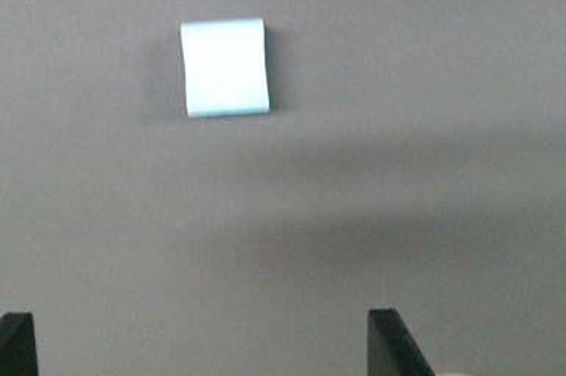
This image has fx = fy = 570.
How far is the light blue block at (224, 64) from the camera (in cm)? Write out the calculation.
Real size ≈ 6.5 cm
Edge pixels: (221, 21), (228, 115)
Size in pixels = √((228 - 221)² + (115 - 21)²) = 94 px
Depth = focal length × real size / size in pixels = 570 × 6.5 / 94 = 39.4 cm
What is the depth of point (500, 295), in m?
0.474
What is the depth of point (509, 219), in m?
0.464
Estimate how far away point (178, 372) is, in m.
0.488
